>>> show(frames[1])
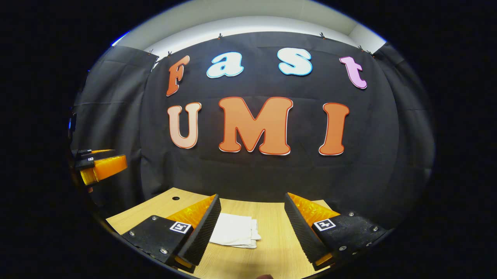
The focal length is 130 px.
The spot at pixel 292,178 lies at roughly 24.4 inches from the camera.
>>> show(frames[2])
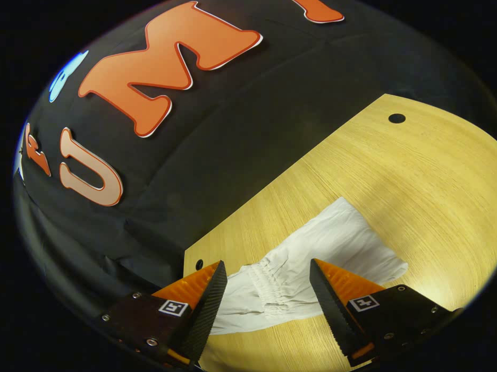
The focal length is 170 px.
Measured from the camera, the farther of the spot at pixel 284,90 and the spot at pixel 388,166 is the spot at pixel 284,90.
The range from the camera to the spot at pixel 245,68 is 10.6 inches.
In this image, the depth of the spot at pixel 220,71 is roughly 10.4 inches.
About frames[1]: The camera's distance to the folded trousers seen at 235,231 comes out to 15.5 inches.
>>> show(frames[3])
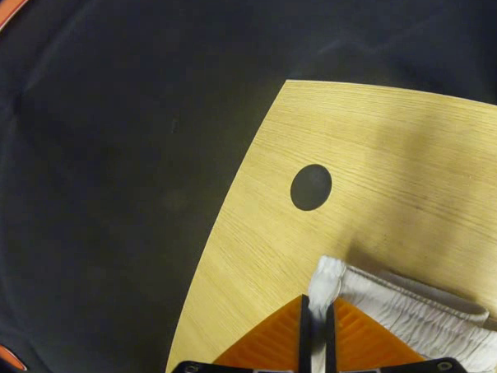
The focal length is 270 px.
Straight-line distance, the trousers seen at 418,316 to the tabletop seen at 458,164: 5.2 inches.
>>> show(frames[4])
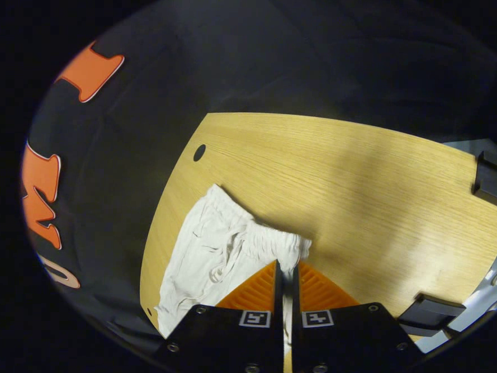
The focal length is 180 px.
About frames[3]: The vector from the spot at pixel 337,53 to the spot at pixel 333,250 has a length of 12.2 inches.
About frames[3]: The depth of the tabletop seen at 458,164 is 5.9 inches.
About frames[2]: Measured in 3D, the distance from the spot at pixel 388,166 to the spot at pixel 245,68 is 15.2 inches.
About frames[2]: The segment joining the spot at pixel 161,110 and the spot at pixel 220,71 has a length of 6.0 inches.
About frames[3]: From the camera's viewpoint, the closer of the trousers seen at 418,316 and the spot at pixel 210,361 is the trousers seen at 418,316.
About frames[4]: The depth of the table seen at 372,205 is 6.0 inches.
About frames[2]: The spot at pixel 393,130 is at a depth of 11.6 inches.
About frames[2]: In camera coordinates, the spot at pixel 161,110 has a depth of 11.5 inches.
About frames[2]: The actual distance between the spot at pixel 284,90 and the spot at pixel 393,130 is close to 12.0 inches.
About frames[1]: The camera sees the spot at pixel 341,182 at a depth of 22.7 inches.
